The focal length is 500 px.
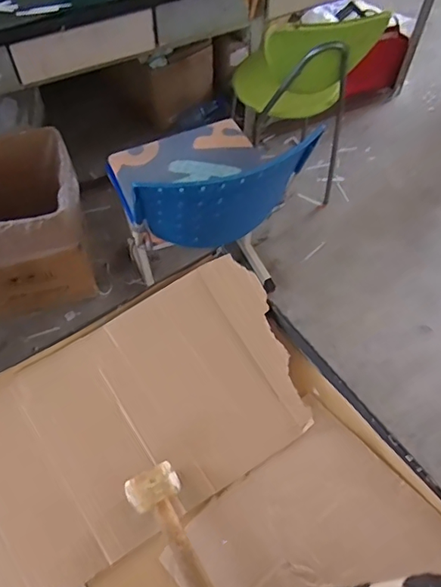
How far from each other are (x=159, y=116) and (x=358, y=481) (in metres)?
1.877

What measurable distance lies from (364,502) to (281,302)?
1.107m

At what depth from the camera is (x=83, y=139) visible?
7.467 feet

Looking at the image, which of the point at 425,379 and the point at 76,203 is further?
the point at 425,379

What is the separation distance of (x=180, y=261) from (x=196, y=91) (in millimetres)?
865

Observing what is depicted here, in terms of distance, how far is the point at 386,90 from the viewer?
2.313 m

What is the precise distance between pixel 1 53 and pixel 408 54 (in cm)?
167.7

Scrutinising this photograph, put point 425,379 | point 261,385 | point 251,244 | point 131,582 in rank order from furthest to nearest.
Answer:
1. point 251,244
2. point 425,379
3. point 261,385
4. point 131,582

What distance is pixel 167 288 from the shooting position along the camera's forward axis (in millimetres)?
754

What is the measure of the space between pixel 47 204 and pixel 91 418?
1.128 metres

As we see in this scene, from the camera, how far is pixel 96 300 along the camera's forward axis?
5.628 feet

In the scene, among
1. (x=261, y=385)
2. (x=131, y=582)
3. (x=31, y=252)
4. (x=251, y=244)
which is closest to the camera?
(x=131, y=582)

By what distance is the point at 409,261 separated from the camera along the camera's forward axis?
194.5 centimetres

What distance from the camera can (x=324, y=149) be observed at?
2.066m

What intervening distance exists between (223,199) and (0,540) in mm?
754

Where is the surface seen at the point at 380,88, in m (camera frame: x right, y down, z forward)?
(0.701, -0.900, 2.245)

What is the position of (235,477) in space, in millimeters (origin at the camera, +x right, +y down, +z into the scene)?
(19, 236, 636)

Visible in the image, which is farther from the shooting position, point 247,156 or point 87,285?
point 87,285

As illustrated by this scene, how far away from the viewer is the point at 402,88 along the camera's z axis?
2.363 metres

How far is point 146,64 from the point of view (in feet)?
6.586

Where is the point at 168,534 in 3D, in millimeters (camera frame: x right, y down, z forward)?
(-61, 279, 571)

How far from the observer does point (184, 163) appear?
1.424 meters
